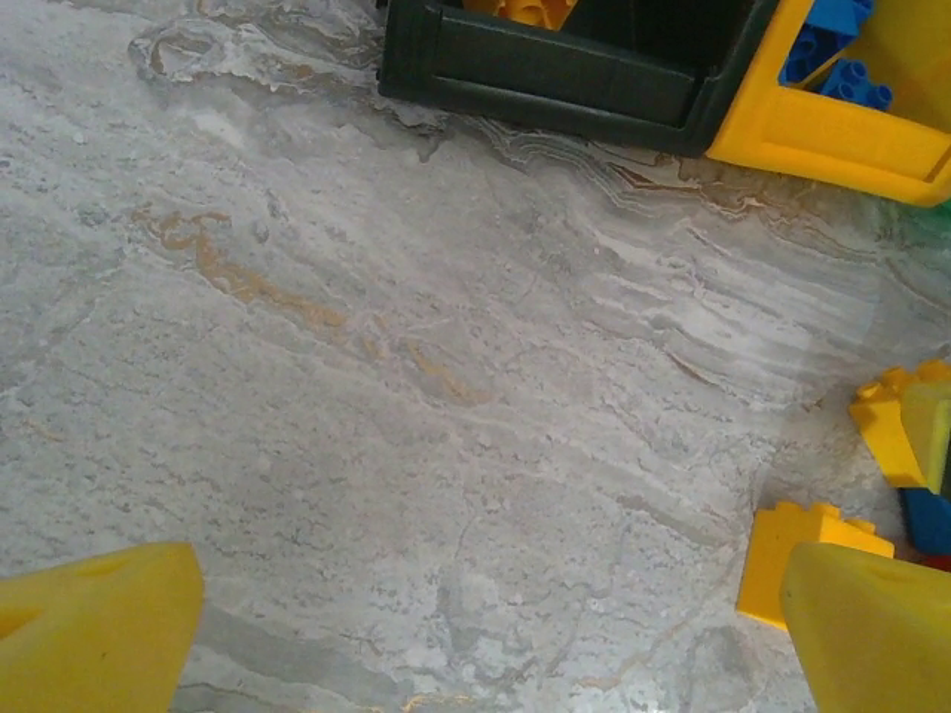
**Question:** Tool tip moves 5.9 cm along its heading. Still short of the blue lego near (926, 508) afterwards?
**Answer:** yes

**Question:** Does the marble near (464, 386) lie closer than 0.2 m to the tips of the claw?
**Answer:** yes

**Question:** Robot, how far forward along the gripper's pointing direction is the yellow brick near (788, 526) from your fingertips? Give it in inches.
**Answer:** around 3.6 in

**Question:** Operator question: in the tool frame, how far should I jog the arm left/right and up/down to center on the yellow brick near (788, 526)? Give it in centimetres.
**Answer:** right 10.6 cm; down 7.1 cm

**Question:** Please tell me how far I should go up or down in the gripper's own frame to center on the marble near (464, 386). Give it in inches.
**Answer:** down 0.9 in

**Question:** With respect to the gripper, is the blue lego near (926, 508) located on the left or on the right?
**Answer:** right

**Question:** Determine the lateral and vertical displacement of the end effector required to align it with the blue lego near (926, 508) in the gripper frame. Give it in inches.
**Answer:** right 7.0 in; down 3.4 in

